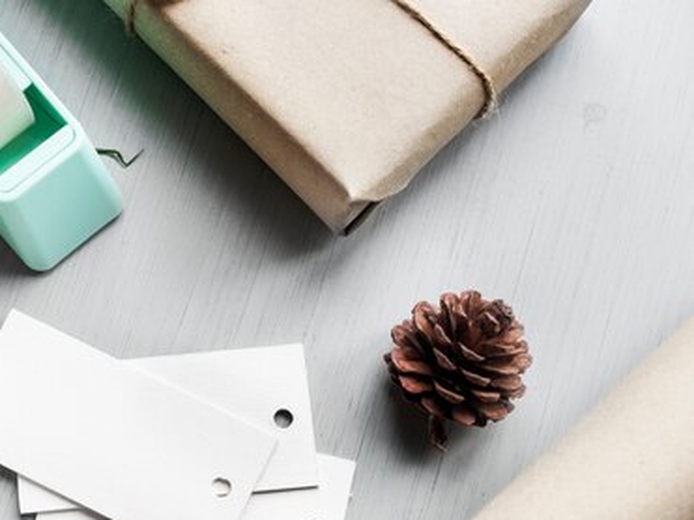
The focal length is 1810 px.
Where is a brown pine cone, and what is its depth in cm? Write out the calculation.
Location: (459, 361)
Opposite edges: (431, 440), (498, 300)
Size in pixels = √((498 - 431)² + (440 - 300)²) = 155 px
True size ≈ 4.7 cm
Depth = focal length × true size / size in pixels = 1810 × 4.7 / 155 = 54.9 cm
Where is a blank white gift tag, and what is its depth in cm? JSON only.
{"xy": [111, 438], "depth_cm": 55.9}
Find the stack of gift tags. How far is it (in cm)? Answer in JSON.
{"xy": [163, 457], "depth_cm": 55.9}
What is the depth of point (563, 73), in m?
0.583
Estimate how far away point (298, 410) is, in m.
0.566
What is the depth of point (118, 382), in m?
0.562
